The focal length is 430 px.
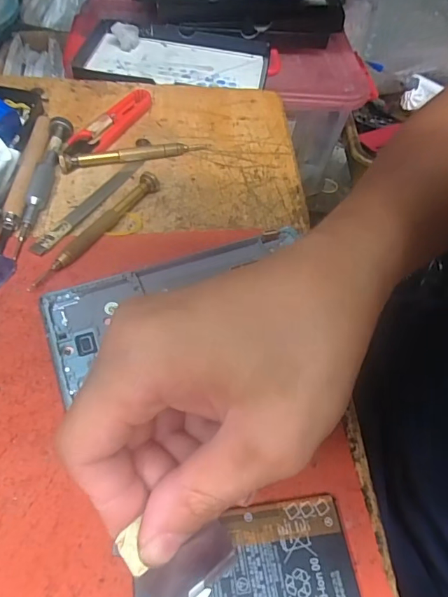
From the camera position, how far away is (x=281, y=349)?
5.46 inches

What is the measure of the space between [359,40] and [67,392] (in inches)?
23.97

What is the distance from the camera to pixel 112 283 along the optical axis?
23.9 cm

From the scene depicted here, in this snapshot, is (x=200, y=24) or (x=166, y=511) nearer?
(x=166, y=511)

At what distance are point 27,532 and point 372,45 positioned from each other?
26.02 inches

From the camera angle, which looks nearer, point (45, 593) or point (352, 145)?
point (45, 593)

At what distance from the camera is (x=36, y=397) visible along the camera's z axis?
0.205 meters

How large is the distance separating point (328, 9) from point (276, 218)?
0.289 metres

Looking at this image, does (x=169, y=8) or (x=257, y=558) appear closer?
(x=257, y=558)

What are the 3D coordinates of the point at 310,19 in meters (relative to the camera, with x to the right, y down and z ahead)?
(0.088, -0.288, 0.449)

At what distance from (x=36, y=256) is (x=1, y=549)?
0.491ft

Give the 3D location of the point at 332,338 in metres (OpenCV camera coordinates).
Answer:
(0.035, 0.013, 0.144)

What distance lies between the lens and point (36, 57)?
1.733 ft

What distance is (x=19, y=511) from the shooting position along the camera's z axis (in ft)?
0.582

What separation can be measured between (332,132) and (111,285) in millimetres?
356

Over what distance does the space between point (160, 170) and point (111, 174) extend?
0.116ft

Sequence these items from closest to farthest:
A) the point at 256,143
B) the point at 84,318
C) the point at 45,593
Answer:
1. the point at 45,593
2. the point at 84,318
3. the point at 256,143

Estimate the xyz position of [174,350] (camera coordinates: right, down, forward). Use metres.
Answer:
(-0.015, 0.016, 0.133)

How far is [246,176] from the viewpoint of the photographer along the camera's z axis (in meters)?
0.317

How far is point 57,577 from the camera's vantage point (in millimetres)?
167

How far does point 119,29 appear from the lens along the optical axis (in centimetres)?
42.5

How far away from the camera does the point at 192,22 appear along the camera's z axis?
0.438 metres

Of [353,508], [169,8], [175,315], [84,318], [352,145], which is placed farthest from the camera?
[352,145]
